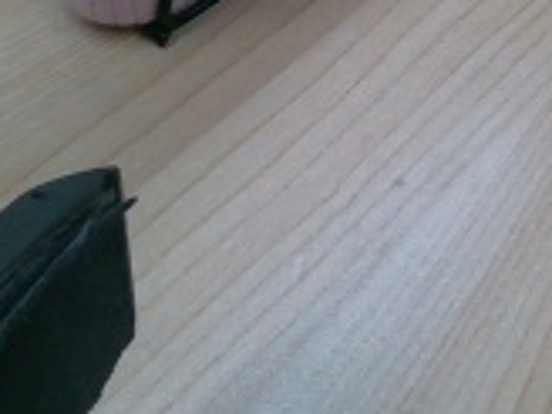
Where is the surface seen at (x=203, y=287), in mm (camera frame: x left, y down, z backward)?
(15, 18, -165)

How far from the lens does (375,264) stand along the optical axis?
0.548 ft

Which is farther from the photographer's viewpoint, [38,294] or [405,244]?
[405,244]

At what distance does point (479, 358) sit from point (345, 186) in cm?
5.1

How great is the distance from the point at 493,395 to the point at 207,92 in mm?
102

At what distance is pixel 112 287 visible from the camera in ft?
0.305

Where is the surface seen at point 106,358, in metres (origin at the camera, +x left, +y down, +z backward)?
(0.020, 0.018, -0.092)

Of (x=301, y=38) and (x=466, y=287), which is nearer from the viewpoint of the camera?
(x=466, y=287)

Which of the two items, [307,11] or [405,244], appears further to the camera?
[307,11]

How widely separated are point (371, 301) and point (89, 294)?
8.7cm

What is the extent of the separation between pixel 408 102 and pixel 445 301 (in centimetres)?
5.5

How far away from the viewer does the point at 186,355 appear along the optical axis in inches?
6.24

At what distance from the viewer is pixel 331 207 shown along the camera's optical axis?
174mm

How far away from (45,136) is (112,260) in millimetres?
102

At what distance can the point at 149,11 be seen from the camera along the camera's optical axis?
19.4 cm

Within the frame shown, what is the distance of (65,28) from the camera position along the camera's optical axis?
0.202m

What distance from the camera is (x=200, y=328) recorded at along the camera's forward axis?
161 mm

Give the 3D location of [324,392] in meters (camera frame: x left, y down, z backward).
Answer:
(-0.011, 0.038, -0.154)

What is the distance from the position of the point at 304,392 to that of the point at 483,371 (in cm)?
3.8

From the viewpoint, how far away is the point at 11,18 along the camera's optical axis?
204 millimetres

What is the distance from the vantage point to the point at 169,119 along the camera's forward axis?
0.187 meters

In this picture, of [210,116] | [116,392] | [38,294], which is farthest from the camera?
[210,116]

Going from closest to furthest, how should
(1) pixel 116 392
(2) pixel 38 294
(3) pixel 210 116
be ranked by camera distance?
(2) pixel 38 294 < (1) pixel 116 392 < (3) pixel 210 116
